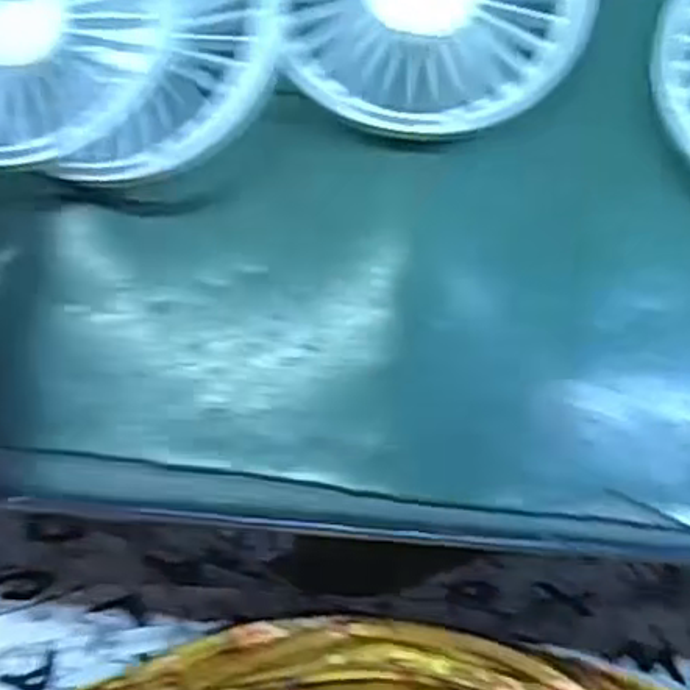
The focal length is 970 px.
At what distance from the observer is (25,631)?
43.0cm

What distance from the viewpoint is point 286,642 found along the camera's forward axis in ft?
1.26

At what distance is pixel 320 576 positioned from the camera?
1.619ft

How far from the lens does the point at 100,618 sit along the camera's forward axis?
0.44m

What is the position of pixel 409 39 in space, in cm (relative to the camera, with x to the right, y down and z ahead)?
(1.8, -8.5, 28.5)

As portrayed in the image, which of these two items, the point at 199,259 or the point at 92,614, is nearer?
the point at 199,259

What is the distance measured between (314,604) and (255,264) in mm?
248

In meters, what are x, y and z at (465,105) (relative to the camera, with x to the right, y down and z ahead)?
(0.033, -0.066, 0.281)

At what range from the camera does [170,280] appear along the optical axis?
28.7cm

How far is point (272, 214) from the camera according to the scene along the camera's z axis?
290mm

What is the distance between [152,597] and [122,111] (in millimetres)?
262

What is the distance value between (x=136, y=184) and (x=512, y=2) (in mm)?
119

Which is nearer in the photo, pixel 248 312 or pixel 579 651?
pixel 248 312

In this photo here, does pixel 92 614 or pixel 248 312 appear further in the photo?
pixel 92 614

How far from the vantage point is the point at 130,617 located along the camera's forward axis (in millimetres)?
446

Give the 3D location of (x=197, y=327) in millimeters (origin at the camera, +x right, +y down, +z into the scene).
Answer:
(-43, -5, 281)

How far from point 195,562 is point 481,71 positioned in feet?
0.97

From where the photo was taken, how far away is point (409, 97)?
283mm

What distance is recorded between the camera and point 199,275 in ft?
0.94

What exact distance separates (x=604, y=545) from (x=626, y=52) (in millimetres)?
144

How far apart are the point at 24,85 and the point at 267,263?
0.08 metres
